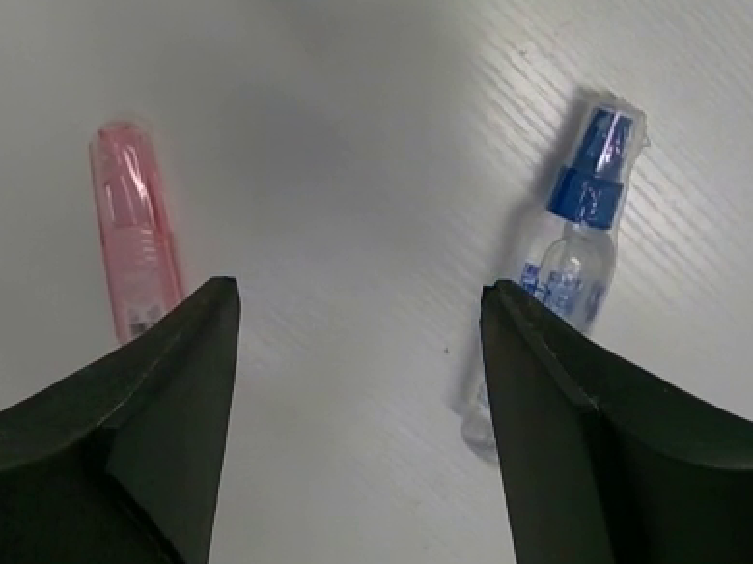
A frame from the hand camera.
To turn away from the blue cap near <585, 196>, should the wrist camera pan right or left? Left
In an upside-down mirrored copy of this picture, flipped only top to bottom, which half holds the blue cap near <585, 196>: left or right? Right
